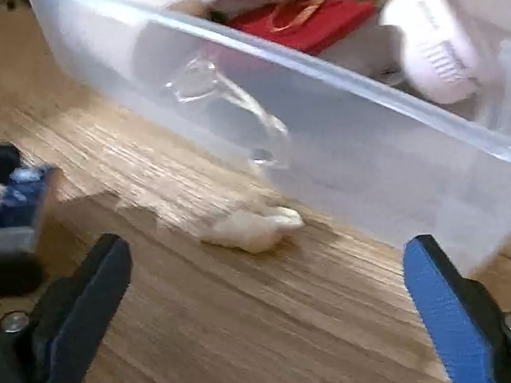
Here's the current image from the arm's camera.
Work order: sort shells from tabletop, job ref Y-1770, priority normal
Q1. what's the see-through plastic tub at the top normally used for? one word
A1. Storage

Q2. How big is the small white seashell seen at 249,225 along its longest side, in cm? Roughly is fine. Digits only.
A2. 4

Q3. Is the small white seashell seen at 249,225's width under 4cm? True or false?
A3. True

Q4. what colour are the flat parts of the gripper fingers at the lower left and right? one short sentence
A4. They're blue with black edges.

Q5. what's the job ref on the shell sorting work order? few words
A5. Y-1770

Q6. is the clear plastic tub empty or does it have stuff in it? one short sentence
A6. It has several things in it.

